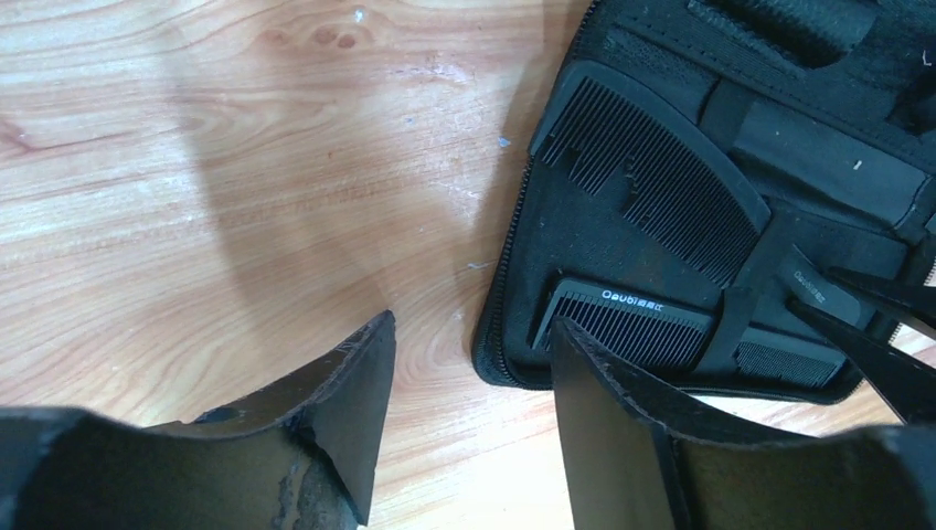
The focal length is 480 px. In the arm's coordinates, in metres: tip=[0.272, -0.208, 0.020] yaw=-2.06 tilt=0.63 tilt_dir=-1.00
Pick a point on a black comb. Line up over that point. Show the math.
Black comb: pixel (613, 133)
Going straight down, the gripper lands at: (460, 310)
Offset right in the image ≈ 0.044 m
Offset up in the image ≈ 0.057 m
Image right, in the arm's axes = (cos(yaw), sin(yaw)) = (cos(-2.06), sin(-2.06)) = (-0.470, -0.883)
Image up, in the arm's axes = (-sin(yaw), cos(yaw)) = (0.883, -0.470)
Move = offset right × image right + offset up × image up = 0.044 × (-0.470, -0.883) + 0.057 × (0.883, -0.470) = (0.030, -0.066) m
New position = tip + move = (0.272, -0.208) + (0.030, -0.066) = (0.302, -0.274) m
Length of the move = √(0.030² + (-0.066)²) = 0.072 m
Lined up to begin with (within 0.02 m)? 0.072 ≥ 0.02, so no
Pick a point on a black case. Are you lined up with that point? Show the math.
Black case: pixel (732, 165)
Going straight down, the gripper lands at: (460, 310)
Offset right in the image ≈ 0.095 m
Offset up in the image ≈ 0.046 m
Image right, in the arm's axes = (cos(yaw), sin(yaw)) = (cos(-2.06), sin(-2.06)) = (-0.470, -0.883)
Image up, in the arm's axes = (-sin(yaw), cos(yaw)) = (0.883, -0.470)
Move = offset right × image right + offset up × image up = 0.095 × (-0.470, -0.883) + 0.046 × (0.883, -0.470) = (-0.004, -0.106) m
New position = tip + move = (0.272, -0.208) + (-0.004, -0.106) = (0.268, -0.314) m
Length of the move = √((-0.004)² + (-0.106)²) = 0.106 m
Lined up (within 0.02 m)? 0.106 ≥ 0.02, so no
